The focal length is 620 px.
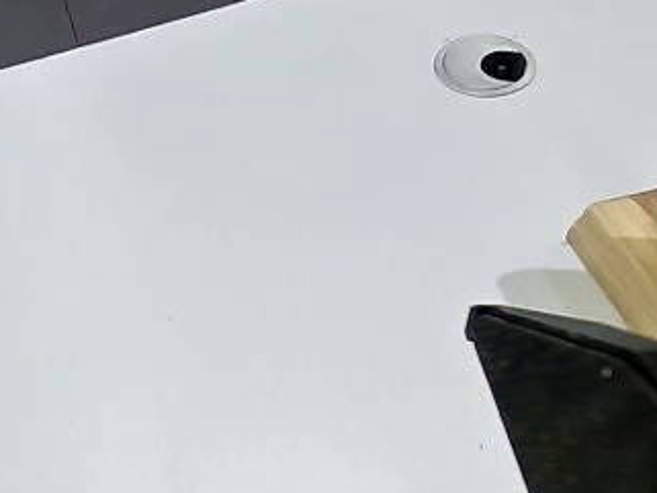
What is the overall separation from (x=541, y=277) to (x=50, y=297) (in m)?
0.254

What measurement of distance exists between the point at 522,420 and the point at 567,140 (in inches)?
13.16

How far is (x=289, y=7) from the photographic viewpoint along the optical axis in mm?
476

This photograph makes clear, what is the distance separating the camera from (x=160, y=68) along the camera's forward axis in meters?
0.434

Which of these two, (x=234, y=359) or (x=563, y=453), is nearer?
(x=563, y=453)

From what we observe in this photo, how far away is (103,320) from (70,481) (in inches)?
3.38

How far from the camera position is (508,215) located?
35.9 cm

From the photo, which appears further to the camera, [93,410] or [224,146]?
[224,146]

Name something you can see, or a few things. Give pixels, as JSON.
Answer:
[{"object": "round cable grommet", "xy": [486, 64]}]

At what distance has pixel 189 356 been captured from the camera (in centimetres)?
29.5

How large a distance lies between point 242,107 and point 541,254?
0.199m

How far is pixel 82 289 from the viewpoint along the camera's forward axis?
31.7 centimetres

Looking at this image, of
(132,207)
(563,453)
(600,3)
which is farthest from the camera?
(600,3)

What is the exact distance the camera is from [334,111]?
1.336ft

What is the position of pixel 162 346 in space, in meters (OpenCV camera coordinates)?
(-0.082, 0.050, 0.297)

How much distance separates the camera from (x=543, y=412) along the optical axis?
0.280 feet

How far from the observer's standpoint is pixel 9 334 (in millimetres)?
298

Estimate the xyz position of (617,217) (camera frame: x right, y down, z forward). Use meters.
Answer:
(0.135, -0.012, 0.332)
